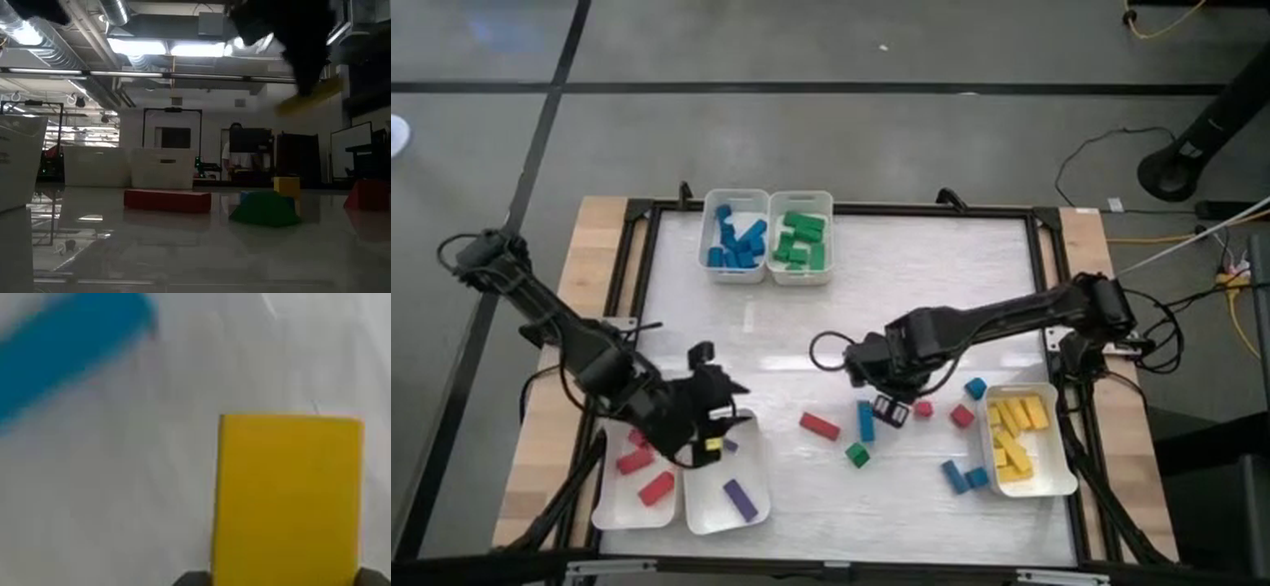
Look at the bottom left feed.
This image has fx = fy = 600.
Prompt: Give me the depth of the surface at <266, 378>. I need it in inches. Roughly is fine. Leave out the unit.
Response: 9

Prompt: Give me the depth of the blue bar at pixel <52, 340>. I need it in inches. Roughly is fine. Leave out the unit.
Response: 8

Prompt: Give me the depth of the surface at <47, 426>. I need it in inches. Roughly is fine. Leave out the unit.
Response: 9

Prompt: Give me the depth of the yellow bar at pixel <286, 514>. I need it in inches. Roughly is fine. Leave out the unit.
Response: 4

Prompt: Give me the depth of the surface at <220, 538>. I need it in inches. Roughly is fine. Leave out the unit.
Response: 4

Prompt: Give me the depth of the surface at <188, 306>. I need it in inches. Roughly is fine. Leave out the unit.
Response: 8

